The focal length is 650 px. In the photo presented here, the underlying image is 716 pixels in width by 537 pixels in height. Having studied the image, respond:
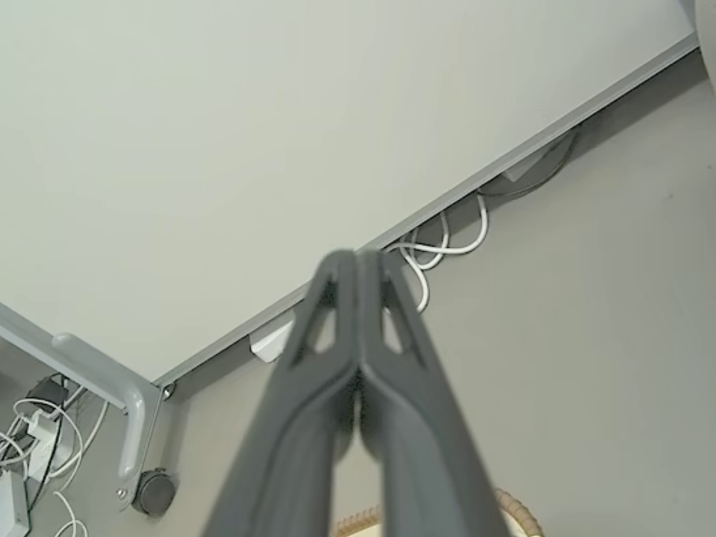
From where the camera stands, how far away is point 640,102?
31.73 inches

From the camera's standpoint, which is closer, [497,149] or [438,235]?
[497,149]

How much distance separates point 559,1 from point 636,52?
11.8 cm

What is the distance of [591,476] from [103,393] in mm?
762

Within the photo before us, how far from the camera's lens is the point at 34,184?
2.583 ft

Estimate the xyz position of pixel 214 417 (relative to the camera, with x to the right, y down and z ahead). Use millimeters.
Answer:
(-227, 233, 1011)

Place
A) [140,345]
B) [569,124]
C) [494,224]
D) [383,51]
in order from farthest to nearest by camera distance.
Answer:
[140,345] → [494,224] → [569,124] → [383,51]

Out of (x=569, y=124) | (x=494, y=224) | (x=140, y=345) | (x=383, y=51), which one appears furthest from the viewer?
(x=140, y=345)

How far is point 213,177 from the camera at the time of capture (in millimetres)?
793

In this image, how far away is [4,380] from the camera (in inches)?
74.43

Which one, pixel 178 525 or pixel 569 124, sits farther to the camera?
pixel 178 525

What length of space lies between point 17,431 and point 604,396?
125.5cm

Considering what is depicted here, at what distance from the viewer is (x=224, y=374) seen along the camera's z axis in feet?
3.515

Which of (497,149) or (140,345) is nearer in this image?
(497,149)

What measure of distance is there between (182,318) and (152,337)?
6.7cm

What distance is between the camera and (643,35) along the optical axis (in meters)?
0.700

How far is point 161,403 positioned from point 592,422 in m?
0.793

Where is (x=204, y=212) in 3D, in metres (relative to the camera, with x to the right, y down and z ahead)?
(-0.202, -0.074, 0.827)

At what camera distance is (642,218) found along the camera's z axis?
0.701 m

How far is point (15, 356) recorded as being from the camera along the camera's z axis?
1.957 meters

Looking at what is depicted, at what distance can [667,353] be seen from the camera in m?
0.589

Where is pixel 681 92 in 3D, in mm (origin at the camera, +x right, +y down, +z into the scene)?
(401, -219, 772)

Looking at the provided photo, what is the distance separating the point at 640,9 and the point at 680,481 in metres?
0.489
